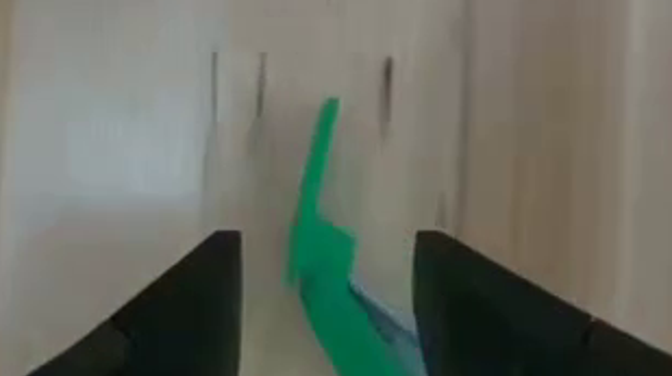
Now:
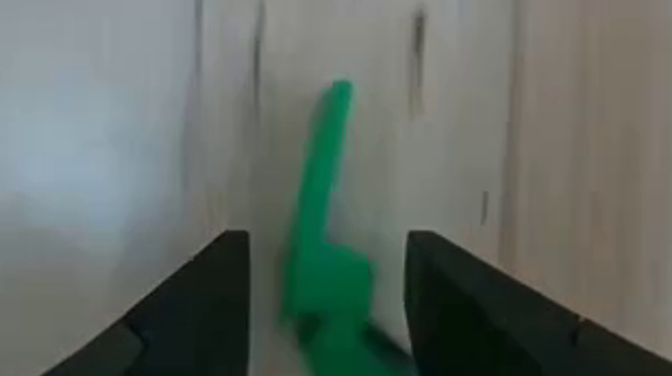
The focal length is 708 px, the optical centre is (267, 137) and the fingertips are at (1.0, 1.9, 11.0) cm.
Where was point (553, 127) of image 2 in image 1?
[497, 142]
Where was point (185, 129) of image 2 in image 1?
[205, 150]
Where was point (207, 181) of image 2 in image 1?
[222, 187]
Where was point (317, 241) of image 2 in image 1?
[312, 216]
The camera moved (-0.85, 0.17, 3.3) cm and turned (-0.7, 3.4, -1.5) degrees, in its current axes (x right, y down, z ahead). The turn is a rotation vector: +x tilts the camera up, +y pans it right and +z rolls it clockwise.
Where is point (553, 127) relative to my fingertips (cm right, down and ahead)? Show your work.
Same point in image 1: (497, 142)
Lens distortion: small
With the camera's turn undone = (497, 142) rotated by (0.7, -3.4, 1.5) degrees = (451, 139)
Disparity in x = 451 - 553 = -102 px
Pixels from centre = 451 - 267 = 184 px
Depth = (focal length × move right - pixels from centre × move ahead) / disparity = (708 × (-0.85) - 184 × 3.3) / (-102) = (-601.8 - 607.2) / (-102) = -1209 / (-102) = 11.9 cm
Right of the camera = (x - centre x) × depth / focal length = (553 - 267) × 11.9 / 708 = 4.8 cm
Down from the camera = (y - centre y) × depth / focal length = (127 - 137) × 11.9 / 708 = -0.2 cm
Offset = (right, down, depth) - fingertips = (4.8, -0.2, 11.9) - (1.0, 1.9, 11.0) = (3.8, -2.1, 0.9) cm
Is that point where the fingertips would close? no
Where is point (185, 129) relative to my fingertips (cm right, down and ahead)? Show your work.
Same point in image 1: (205, 150)
Lens distortion: small
With the camera's turn undone = (205, 150) rotated by (0.7, -3.4, 1.5) degrees = (162, 139)
Disparity in x = 162 - 185 = -23 px
Pixels from centre = 162 - 267 = -105 px
Depth = (focal length × move right - pixels from centre × move ahead) / disparity = (708 × (-0.85) - (-105) × 3.3) / (-23) = (-601.8 - (-346.5)) / (-23) = -255.3 / (-23) = 11.1 cm
Right of the camera = (x - centre x) × depth / focal length = (185 - 267) × 11.1 / 708 = -1.3 cm
Down from the camera = (y - centre y) × depth / focal length = (129 - 137) × 11.1 / 708 = -0.1 cm
Offset = (right, down, depth) - fingertips = (-1.3, -0.1, 11.1) - (1.0, 1.9, 11.0) = (-2.3, -2.0, 0.1) cm
Is that point where the fingertips would close? no
